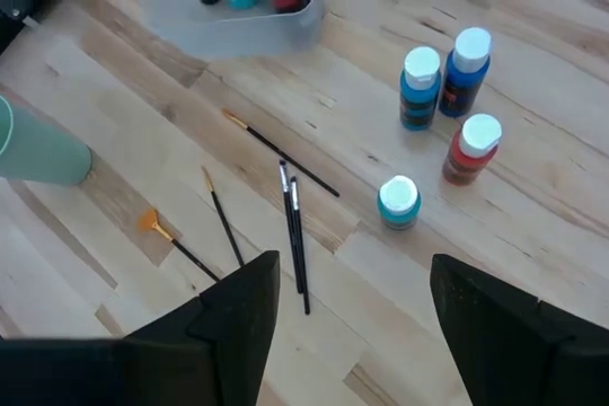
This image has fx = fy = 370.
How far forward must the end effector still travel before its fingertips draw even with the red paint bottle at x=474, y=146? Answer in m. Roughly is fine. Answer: Approx. 0.16 m.
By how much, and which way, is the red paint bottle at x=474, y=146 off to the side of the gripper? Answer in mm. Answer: Right 96 mm.
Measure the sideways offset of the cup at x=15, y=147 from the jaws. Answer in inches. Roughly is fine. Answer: Left 12 in.
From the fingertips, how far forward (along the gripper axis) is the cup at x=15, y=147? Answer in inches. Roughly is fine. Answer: Approx. 10 in.
